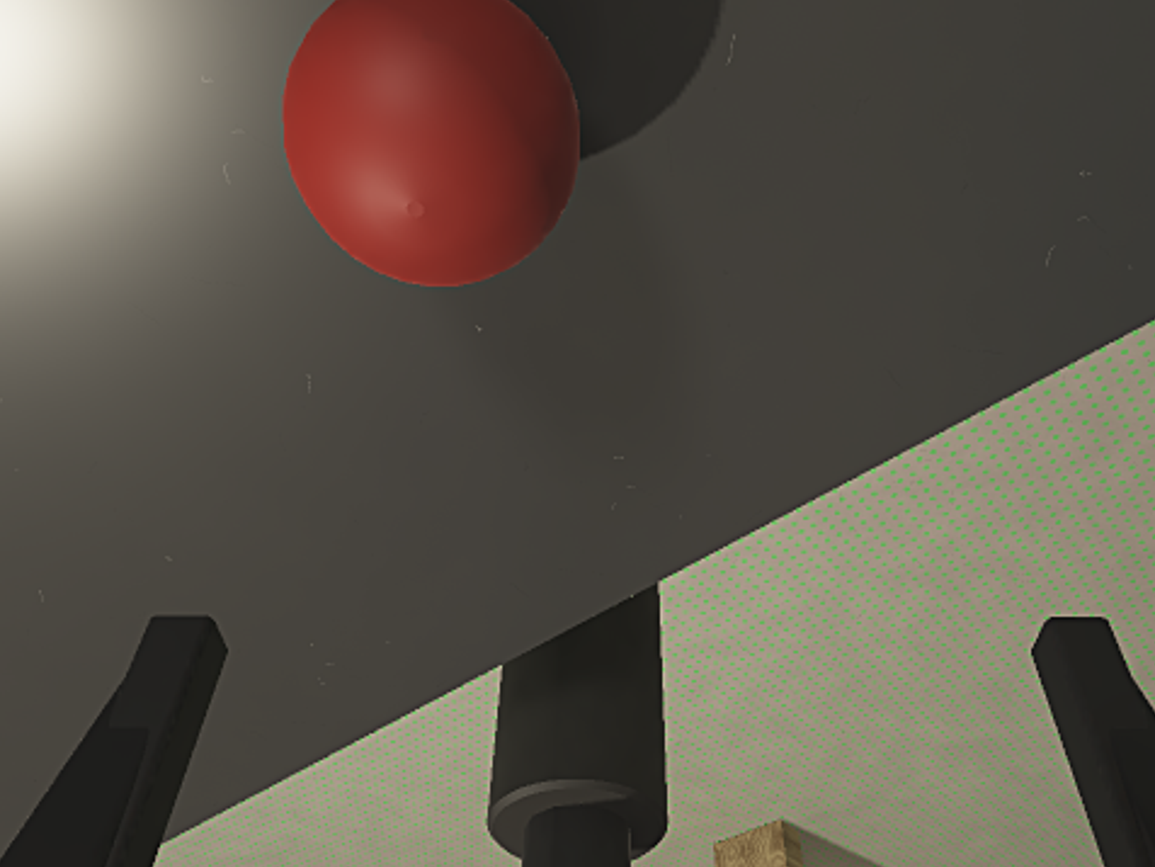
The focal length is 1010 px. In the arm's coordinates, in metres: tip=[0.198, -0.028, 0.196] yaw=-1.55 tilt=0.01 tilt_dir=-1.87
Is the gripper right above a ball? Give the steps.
Ball: at (430, 129)
Spot straight below the gripper: (623, 49)
Gap right in the image ≈ -0.039 m
Gap up in the image ≈ 0.008 m (measured parallel to the ground, though from here the point appears below the landing spot)
Image right, in the arm's axes = (cos(yaw), sin(yaw)) = (cos(-1.55), sin(-1.55)) = (0.021, -1.000)
Image up, in the arm's axes = (-sin(yaw), cos(yaw)) = (1.000, 0.021)
Move = gap right × image right + gap up × image up = -0.039 × (0.021, -1.000) + 0.008 × (1.000, 0.021) = (0.007, 0.039) m
Goal = tip + move = (0.198, -0.028) + (0.007, 0.039) = (0.205, 0.011) m
Length of the move = √(0.007² + 0.039²) = 0.040 m
Lined up (within 0.02 m)? 0.040 ≥ 0.02, so no
